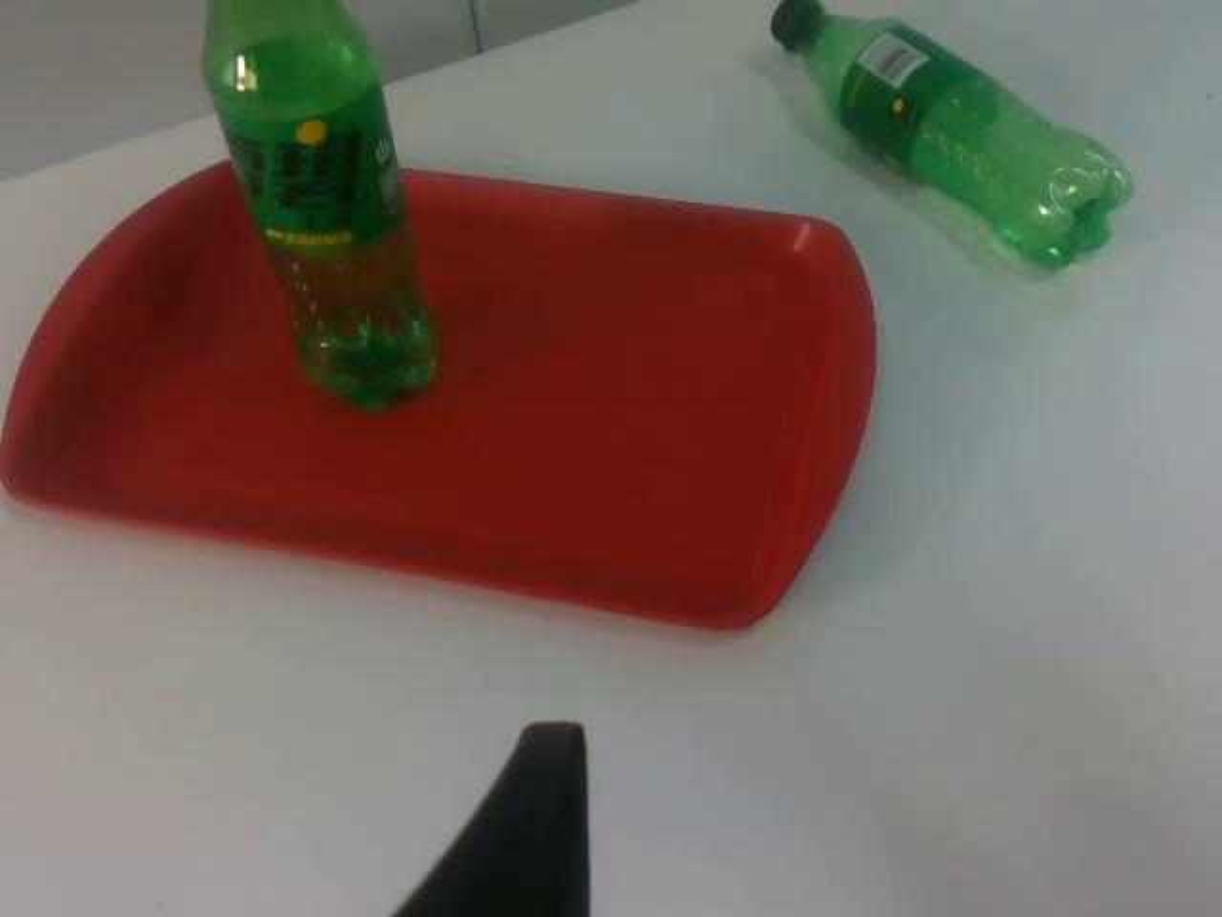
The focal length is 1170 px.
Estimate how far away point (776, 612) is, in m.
0.467
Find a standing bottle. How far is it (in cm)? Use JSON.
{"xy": [325, 230], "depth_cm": 46.6}
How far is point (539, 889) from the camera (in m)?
0.084
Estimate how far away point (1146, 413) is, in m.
0.530
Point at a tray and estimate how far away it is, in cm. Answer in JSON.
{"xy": [631, 421], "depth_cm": 53.4}
